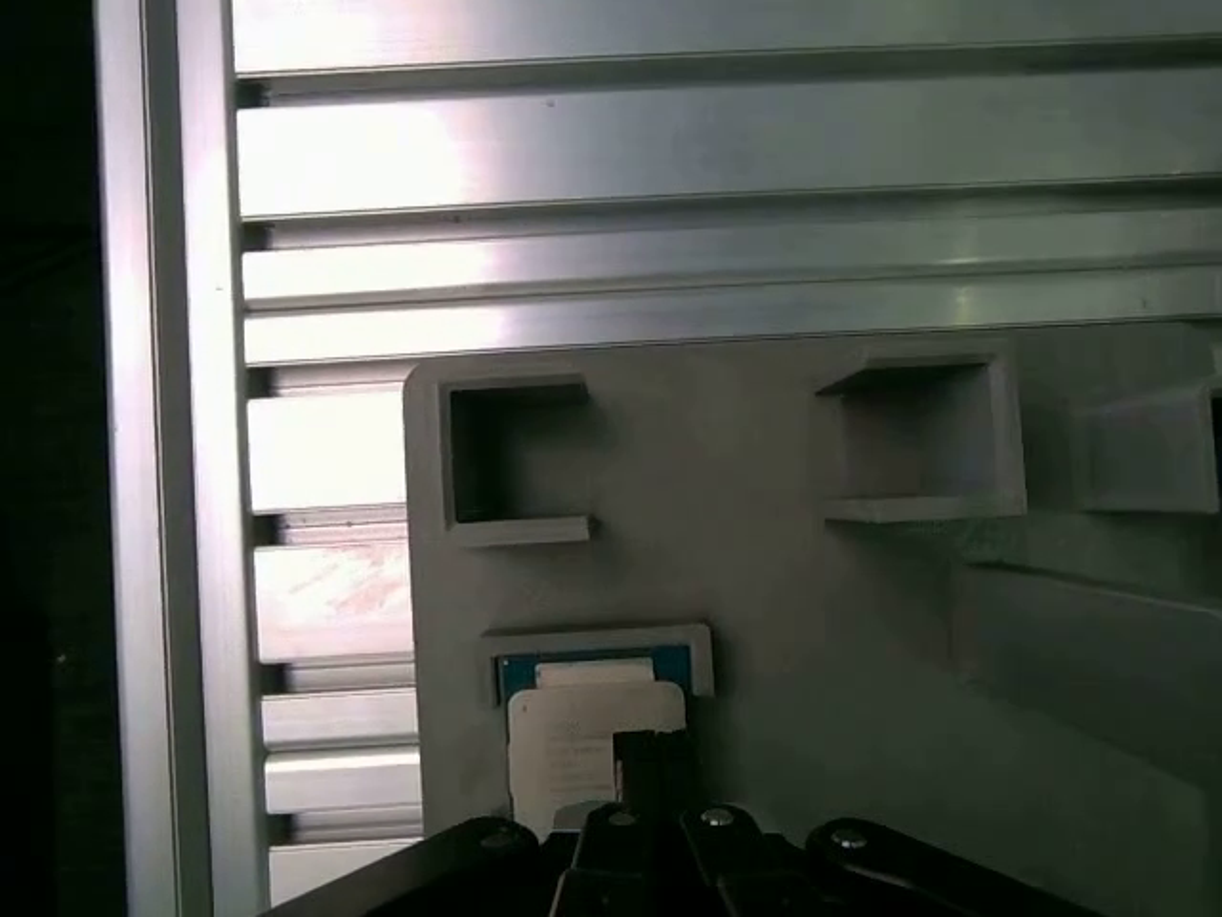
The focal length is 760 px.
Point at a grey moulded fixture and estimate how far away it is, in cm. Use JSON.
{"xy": [927, 411], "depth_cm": 19.3}
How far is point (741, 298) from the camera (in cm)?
20.8
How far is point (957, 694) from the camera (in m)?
0.198
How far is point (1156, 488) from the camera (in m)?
0.175
